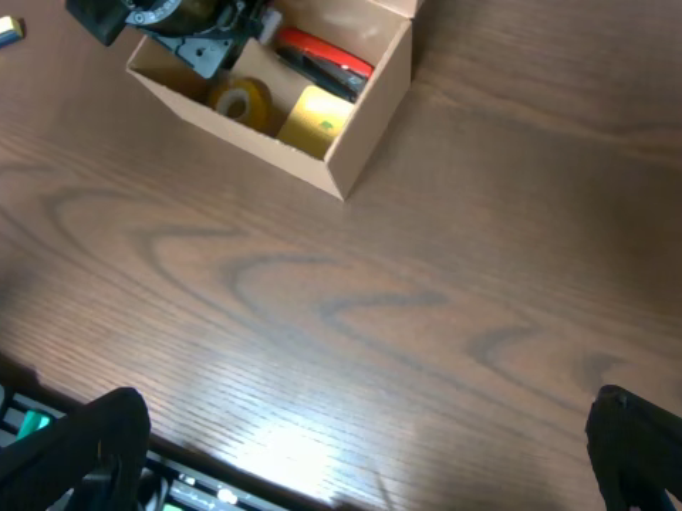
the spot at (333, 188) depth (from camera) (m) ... 0.405
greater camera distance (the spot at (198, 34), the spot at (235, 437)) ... spot at (235, 437)
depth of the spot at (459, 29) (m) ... 0.450
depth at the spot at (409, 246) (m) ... 0.420
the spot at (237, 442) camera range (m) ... 0.411
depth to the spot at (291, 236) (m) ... 0.437
